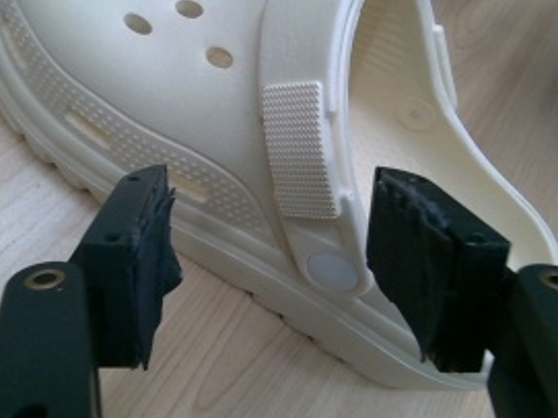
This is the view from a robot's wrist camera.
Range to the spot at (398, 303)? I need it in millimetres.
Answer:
98 mm
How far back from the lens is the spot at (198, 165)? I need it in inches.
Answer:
5.4 in
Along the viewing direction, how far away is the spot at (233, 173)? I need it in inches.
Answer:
5.3 in
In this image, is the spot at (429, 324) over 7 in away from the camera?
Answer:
no
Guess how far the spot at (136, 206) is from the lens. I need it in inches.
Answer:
3.2 in
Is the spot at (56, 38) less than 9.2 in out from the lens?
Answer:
yes
